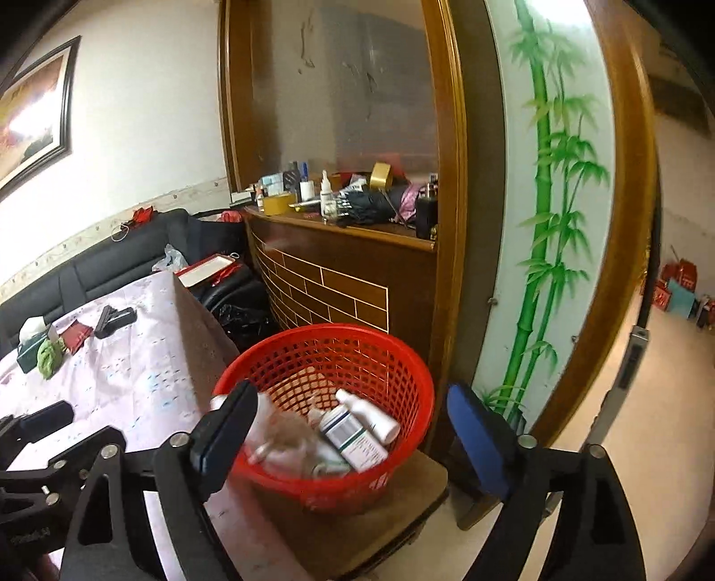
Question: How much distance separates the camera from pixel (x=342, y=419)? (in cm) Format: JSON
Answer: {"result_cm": 26.6}

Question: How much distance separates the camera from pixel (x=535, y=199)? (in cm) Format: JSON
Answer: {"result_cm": 35.1}

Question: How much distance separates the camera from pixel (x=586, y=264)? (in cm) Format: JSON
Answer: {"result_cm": 31.6}

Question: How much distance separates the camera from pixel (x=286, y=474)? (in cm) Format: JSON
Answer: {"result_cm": 20.2}

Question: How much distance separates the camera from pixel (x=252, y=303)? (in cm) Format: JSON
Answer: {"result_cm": 114.6}

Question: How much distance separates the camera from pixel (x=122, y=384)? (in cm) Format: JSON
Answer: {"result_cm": 29.3}

